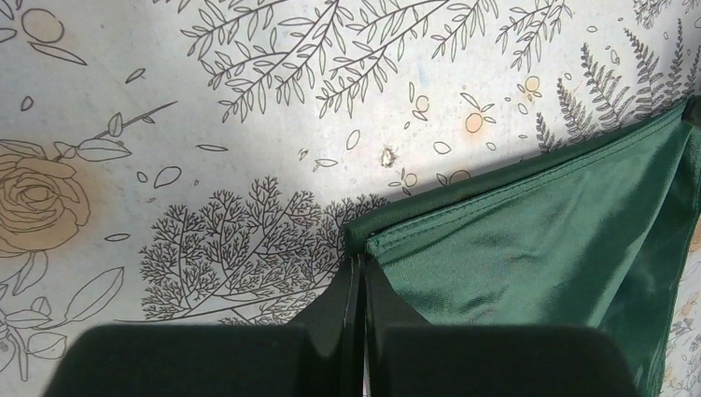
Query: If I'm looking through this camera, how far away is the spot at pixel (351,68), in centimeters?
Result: It's about 13.3cm away.
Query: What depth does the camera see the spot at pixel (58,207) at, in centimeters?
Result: Close to 10.9cm.
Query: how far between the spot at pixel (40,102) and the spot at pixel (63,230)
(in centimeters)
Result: Approximately 3.3cm.
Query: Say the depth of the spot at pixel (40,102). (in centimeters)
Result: Somewhere near 10.2cm.
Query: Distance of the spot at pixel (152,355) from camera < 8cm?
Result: Yes
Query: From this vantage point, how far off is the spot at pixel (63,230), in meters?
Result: The spot at pixel (63,230) sits about 0.111m away.
